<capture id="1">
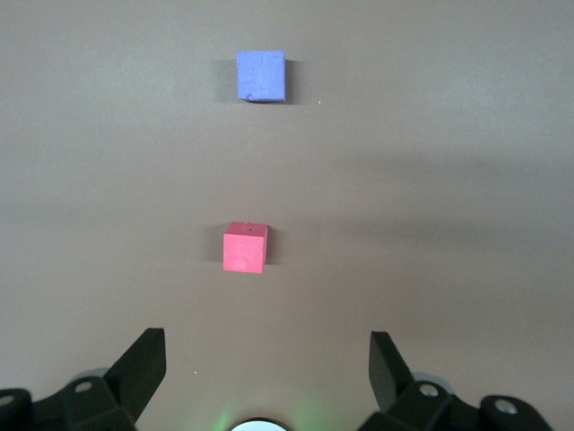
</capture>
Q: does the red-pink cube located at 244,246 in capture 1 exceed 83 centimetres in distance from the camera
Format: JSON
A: {"value": false}
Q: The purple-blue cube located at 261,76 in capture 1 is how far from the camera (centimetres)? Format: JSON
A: {"value_cm": 45.0}
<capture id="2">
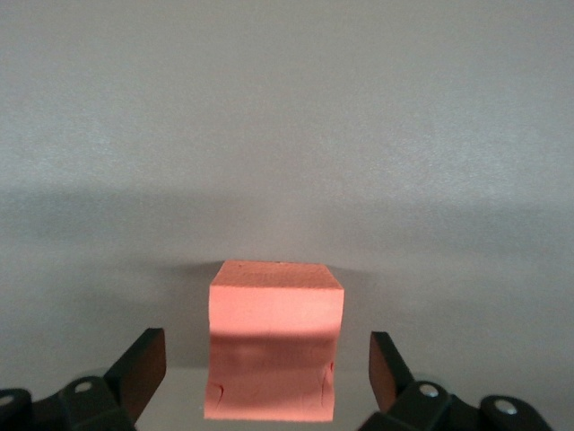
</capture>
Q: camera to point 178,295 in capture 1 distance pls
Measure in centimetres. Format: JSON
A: {"value_cm": 60.8}
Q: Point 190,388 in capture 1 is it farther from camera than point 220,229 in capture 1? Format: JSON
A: {"value": true}
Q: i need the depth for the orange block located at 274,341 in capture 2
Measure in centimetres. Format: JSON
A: {"value_cm": 15.1}
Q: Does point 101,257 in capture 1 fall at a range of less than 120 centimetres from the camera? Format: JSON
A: {"value": true}
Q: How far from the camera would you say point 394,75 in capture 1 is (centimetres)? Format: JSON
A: {"value_cm": 50.1}
